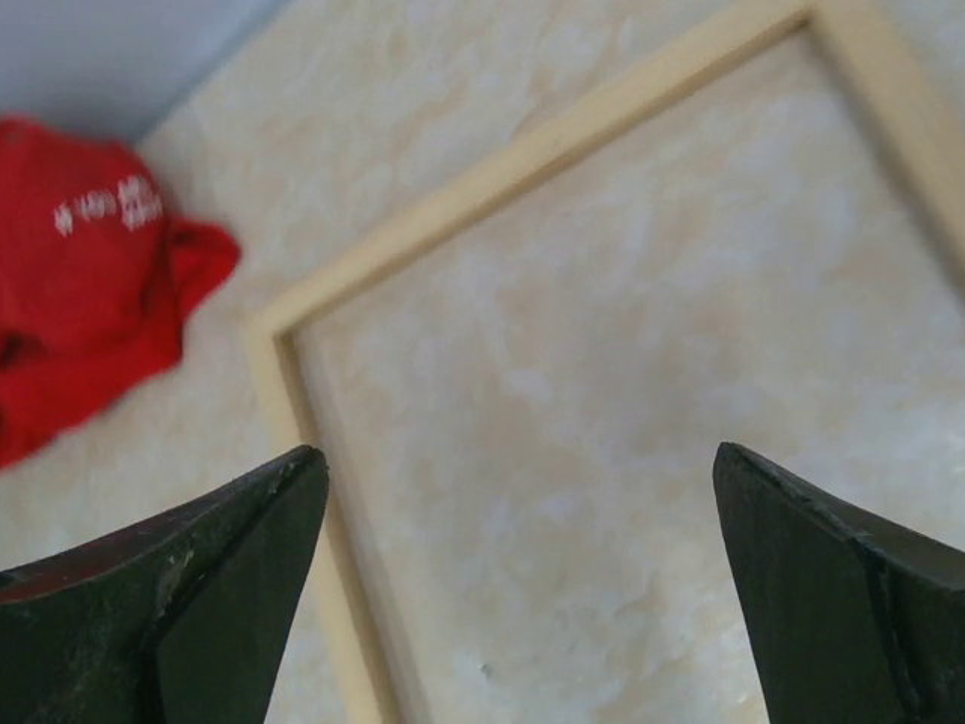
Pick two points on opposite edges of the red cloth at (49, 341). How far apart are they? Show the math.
Physical size ≈ 21.2 cm
Edges: (17, 458), (106, 142)
Size in the image = √((106 - 17)² + (458 - 142)²) = 328 px
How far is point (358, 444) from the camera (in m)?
0.345
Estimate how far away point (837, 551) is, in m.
0.090
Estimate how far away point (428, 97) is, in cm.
35.4
